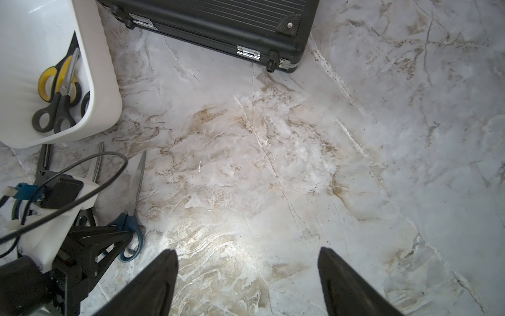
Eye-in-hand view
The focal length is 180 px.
- left-right and up-down from the gripper's centerline to the black latched case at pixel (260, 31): right: 1.2 cm / up: 11.9 cm
- TCP advance needed to reach the black latched case: 19.0 cm
